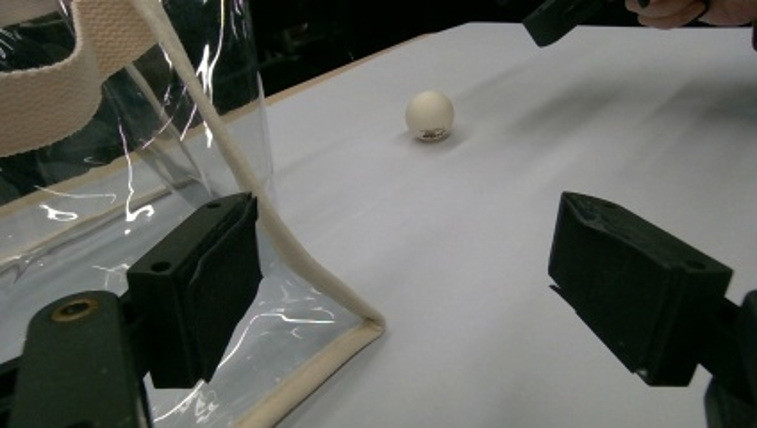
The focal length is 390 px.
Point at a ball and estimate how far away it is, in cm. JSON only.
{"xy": [429, 111], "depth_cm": 30.9}
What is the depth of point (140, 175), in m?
0.334
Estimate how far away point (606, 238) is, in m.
0.082
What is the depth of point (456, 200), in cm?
26.1
